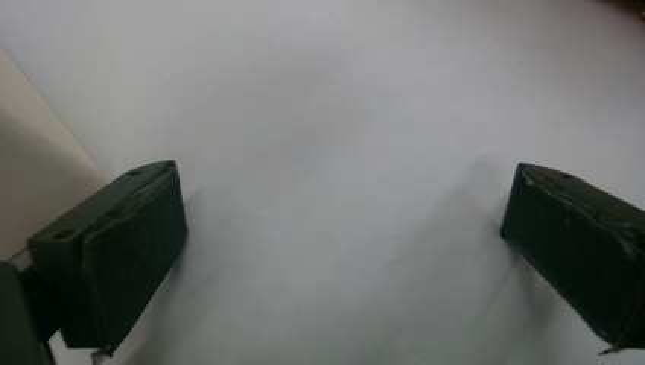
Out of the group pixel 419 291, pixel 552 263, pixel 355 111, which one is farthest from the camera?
pixel 355 111

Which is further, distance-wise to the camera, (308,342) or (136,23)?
(136,23)

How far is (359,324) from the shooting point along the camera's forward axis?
8.9 centimetres

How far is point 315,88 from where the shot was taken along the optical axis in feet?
0.391

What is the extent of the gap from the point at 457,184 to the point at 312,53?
71 millimetres

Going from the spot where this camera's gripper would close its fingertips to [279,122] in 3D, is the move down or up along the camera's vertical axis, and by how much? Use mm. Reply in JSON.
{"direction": "up", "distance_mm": 23}

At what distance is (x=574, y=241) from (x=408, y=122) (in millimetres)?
62

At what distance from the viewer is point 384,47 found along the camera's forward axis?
5.01 inches

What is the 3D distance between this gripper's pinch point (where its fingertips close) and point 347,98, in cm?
3.3

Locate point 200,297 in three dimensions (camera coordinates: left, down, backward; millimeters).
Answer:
(34, 31, -90)

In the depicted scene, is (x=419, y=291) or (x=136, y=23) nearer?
(x=419, y=291)

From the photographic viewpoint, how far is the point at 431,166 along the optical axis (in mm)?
108

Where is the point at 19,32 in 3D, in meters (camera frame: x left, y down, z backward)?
(0.116, -0.057, -0.125)

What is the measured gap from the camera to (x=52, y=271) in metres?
0.052

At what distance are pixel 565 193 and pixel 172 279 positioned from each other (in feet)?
0.325

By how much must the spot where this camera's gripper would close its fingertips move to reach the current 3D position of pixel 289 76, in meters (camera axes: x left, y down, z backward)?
(0.022, -0.041, -0.009)

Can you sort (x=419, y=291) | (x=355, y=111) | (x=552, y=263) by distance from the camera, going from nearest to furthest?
1. (x=552, y=263)
2. (x=419, y=291)
3. (x=355, y=111)

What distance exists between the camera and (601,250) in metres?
0.061

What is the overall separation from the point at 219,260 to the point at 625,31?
0.179 m

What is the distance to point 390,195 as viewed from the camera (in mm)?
104

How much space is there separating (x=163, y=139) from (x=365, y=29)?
0.087 metres

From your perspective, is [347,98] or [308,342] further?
[347,98]

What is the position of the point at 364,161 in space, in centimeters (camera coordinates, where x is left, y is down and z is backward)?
(-1.4, -0.7, -10.8)

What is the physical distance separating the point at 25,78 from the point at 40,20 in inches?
1.18

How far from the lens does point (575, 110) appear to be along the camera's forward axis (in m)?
0.118

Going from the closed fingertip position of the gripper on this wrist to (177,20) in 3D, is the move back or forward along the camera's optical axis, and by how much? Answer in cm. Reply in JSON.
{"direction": "forward", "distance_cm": 1.9}

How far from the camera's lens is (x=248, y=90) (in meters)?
0.118
